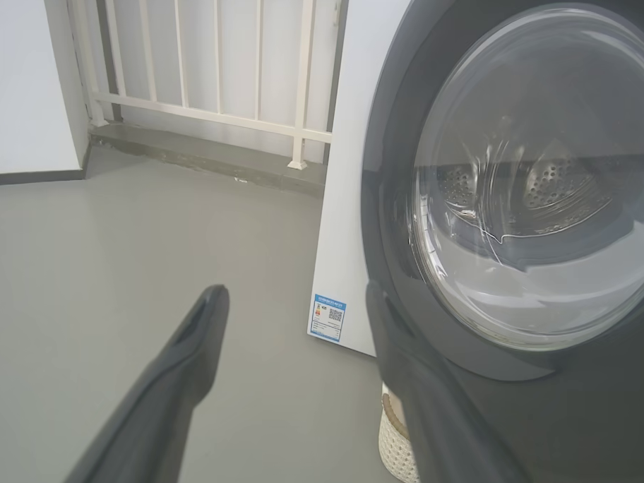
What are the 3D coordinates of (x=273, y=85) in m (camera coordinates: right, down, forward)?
(-0.183, -0.586, 1.290)

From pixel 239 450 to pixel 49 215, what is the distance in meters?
0.981

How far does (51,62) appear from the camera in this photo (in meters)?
1.065

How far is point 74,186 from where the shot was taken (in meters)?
1.252

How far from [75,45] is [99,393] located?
1.387 metres

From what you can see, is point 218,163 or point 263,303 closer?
point 263,303

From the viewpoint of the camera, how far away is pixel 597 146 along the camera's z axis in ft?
1.495

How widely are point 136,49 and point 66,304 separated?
3.688 ft

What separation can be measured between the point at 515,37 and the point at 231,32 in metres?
1.116

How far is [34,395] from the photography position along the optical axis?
564 millimetres

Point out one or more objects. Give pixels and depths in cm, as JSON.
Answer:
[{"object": "white railing", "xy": [208, 111], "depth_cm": 140.7}, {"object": "blue label", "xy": [330, 317], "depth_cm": 70.0}]

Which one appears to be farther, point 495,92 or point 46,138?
point 46,138

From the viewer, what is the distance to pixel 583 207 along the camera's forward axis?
49.8cm

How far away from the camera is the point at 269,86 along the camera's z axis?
1.297 m

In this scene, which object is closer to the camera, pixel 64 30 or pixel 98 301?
pixel 98 301

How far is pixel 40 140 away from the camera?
1.169 metres

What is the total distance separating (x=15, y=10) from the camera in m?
0.960

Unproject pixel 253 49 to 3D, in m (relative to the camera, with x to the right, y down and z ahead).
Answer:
(-0.250, -0.697, 1.235)
